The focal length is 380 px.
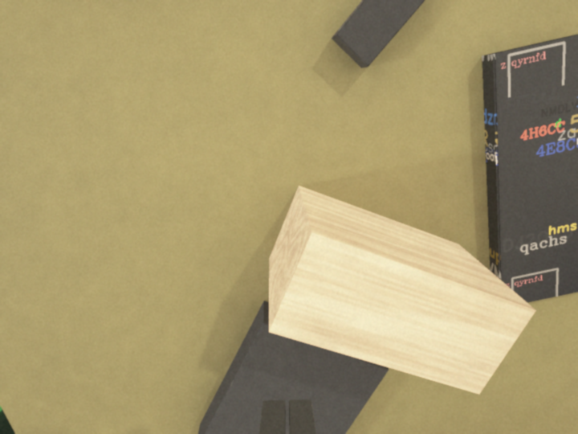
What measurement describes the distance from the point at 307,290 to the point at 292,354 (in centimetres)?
10.8

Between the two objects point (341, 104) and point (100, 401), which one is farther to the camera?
point (100, 401)

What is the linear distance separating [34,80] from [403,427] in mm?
410

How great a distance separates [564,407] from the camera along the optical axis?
0.360 metres

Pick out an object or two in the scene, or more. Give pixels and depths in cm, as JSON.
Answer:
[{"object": "block", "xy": [389, 294], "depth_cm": 20.3}, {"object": "box", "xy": [287, 379], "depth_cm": 29.4}]

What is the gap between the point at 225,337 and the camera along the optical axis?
12.43 inches

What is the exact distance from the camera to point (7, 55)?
0.239 metres

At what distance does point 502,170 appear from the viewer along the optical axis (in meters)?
0.264

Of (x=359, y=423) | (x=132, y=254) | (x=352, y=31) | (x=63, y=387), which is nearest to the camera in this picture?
(x=352, y=31)

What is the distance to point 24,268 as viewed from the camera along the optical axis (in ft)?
0.942

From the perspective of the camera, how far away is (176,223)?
0.921ft

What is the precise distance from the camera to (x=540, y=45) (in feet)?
0.781

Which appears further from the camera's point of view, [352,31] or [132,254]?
[132,254]

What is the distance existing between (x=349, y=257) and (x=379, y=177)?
10.2cm

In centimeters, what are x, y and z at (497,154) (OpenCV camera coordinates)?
(14.3, -4.3, 26.1)

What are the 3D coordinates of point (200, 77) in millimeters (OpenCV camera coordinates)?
(-58, -91, 248)

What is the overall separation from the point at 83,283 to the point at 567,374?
425 mm

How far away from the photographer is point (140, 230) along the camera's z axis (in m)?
0.281
